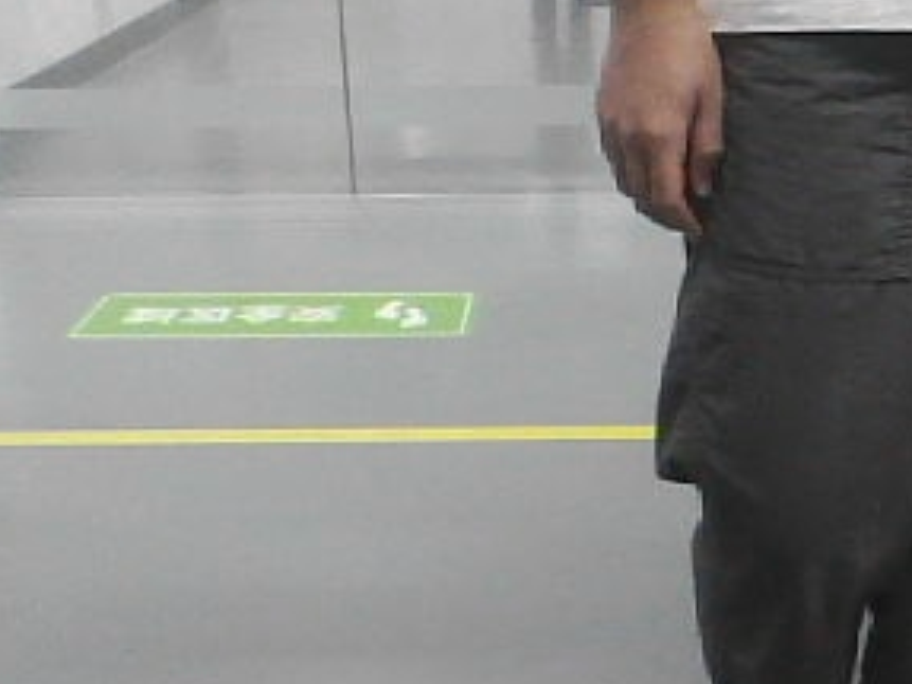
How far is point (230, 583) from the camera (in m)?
2.044
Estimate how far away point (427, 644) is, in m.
1.913
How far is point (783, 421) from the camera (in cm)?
101.2
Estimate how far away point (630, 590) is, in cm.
205.6
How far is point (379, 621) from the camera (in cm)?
195.3
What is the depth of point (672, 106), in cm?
96.8
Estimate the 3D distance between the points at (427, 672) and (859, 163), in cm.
106.5
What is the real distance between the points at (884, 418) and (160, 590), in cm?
130.1
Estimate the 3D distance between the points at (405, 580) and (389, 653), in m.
0.193
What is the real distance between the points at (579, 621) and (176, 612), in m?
0.527
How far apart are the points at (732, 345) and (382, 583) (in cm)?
112.6
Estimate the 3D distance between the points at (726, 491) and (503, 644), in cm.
88.2
